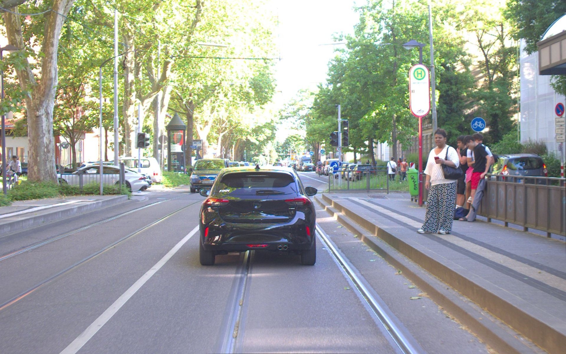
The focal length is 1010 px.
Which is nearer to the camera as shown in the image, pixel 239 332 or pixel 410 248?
pixel 239 332

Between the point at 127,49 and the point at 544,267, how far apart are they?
52.2 m

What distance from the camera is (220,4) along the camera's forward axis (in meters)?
64.9

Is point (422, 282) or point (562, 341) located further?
point (422, 282)

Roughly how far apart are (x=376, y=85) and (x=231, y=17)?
10852mm

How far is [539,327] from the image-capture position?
7.55 metres

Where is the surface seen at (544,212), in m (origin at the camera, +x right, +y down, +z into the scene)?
(4.31, 0.64, 16.51)

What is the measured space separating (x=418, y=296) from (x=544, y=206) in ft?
19.9

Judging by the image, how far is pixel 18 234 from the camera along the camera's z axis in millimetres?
19193

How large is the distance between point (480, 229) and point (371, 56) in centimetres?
4757

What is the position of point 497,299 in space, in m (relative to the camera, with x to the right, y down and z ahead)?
(1.91, 1.10, 8.89)

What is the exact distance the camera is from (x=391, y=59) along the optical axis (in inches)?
2540

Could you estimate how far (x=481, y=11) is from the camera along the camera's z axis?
72500 millimetres

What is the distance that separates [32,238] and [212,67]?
1532 inches

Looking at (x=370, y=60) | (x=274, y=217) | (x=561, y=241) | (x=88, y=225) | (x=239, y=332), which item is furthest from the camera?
(x=370, y=60)

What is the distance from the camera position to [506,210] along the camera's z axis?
19.4 metres

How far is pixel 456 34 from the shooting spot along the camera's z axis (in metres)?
68.7

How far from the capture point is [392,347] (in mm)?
8436

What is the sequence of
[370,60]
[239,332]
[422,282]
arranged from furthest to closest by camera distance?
[370,60]
[422,282]
[239,332]

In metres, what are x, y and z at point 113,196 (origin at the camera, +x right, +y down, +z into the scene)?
(-5.84, 0.79, 35.15)

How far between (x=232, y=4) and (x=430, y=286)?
50972 mm

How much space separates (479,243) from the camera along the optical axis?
48.8 ft

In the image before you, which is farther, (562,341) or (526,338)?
(526,338)
